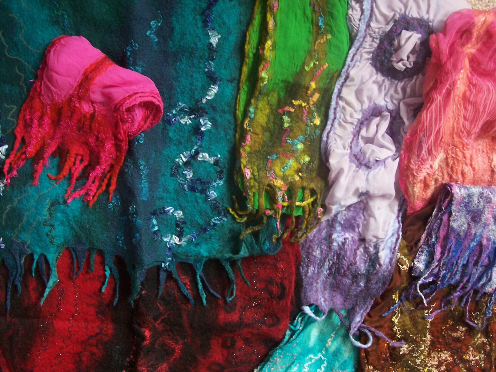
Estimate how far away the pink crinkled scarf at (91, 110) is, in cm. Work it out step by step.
Edges: (70, 35), (6, 183)
Physical span ≈ 35.2 cm
Apparent span = √((70 − 6)² + (183 − 35)²) = 161 px
Focal length ≈ 600 px
Depth = focal length × physical span / apparent span = 600 × 35.2 / 161 = 131.2 cm
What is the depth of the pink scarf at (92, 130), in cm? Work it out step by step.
Edges: (70, 36), (6, 184)
Physical span ≈ 35.3 cm
Apparent span = √((70 − 6)² + (184 − 36)²) = 161 px
Depth = focal length × physical span / apparent span = 600 × 35.3 / 161 = 131.6 cm
